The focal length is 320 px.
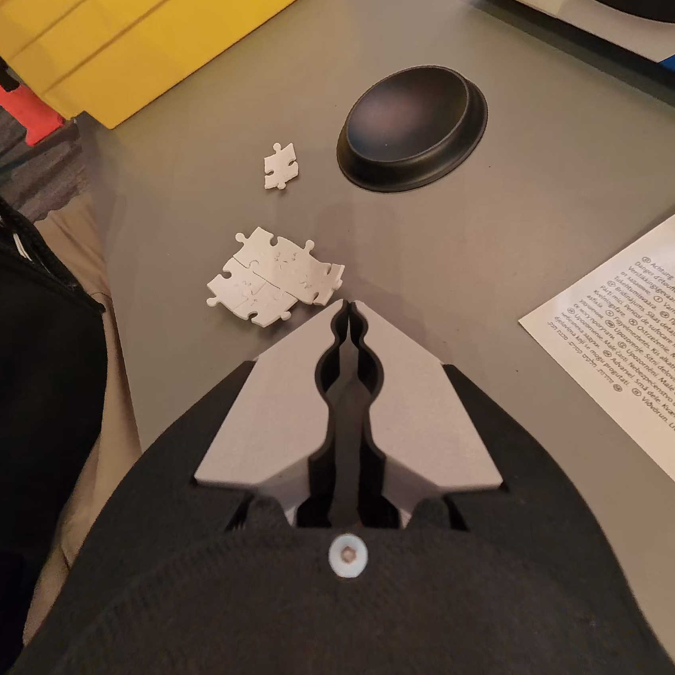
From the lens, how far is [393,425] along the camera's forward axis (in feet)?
0.25

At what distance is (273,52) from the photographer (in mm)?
280

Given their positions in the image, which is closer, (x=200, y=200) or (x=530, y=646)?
(x=530, y=646)

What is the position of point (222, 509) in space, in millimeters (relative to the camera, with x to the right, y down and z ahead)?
(-21, 32, 60)

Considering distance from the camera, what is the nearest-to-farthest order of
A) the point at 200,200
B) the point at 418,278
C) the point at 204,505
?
the point at 204,505, the point at 418,278, the point at 200,200

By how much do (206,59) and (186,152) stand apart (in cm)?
10.8

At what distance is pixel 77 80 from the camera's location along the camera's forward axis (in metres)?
0.29

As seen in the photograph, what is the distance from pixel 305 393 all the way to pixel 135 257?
0.778 feet

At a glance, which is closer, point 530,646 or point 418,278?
point 530,646

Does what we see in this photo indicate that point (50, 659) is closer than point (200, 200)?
Yes

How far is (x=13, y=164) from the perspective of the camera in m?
2.30

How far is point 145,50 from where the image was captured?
0.29 metres

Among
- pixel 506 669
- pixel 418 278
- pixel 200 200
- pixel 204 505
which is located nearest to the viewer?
pixel 506 669

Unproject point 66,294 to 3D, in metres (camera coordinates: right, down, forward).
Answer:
(-0.183, -0.029, 0.226)

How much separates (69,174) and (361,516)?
263.3cm

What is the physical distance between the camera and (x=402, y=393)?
0.278 feet

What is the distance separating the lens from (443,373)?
0.09m

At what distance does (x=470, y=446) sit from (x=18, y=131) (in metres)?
3.72

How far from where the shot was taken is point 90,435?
0.21m

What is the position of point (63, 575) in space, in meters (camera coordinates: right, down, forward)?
(-0.149, 0.131, 0.183)

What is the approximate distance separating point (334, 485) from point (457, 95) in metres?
0.21

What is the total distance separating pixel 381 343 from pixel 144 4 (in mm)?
355

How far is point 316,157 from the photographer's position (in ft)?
0.72
